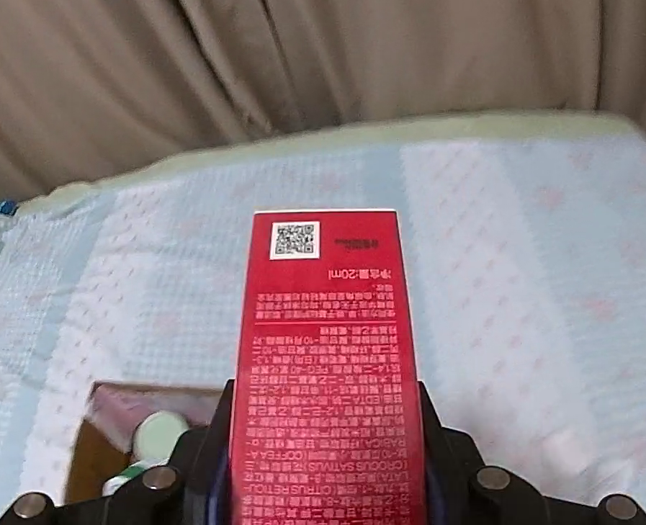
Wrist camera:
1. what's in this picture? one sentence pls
A black gripper holds a red carton with upside-down printed text above a light blue and white patterned sheet, with an open cardboard box of items at lower left and a brown curtain-like fabric behind.
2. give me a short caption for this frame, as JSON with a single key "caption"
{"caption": "Red carton with a QR code held by a black gripper over a patterned bedsheet"}
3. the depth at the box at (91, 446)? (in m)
Roughly 0.429 m
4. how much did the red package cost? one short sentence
Can't tell the price from this photo.
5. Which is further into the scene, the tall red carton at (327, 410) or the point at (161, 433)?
The point at (161, 433)
